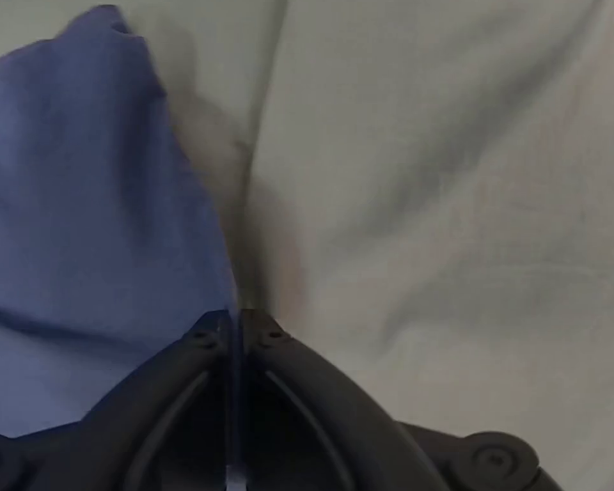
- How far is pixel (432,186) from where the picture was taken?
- Estimated at 6.3 inches.
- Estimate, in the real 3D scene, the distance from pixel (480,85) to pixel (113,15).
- I'd say 8.0 inches.
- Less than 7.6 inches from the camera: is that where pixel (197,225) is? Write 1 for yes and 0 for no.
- 1
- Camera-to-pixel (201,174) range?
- Maybe 6.0 inches.
